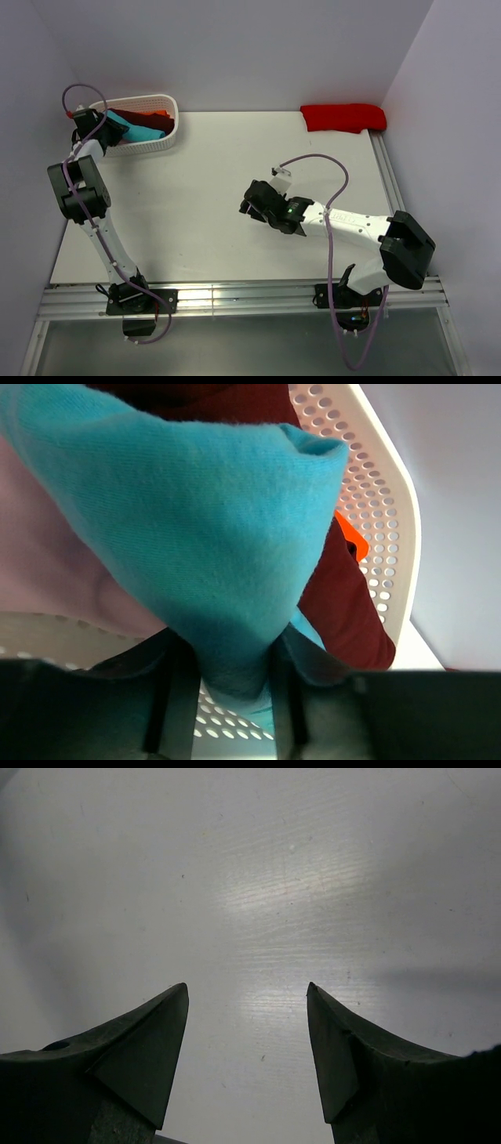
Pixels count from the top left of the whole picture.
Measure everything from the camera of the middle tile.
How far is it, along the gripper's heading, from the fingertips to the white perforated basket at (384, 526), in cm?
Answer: 13.8
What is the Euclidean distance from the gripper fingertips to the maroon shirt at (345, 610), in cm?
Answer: 9.3
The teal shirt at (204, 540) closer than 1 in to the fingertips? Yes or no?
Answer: no
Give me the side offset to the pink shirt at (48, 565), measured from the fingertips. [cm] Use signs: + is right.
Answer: -8.2
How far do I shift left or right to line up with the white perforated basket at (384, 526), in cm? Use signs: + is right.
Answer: 13.2
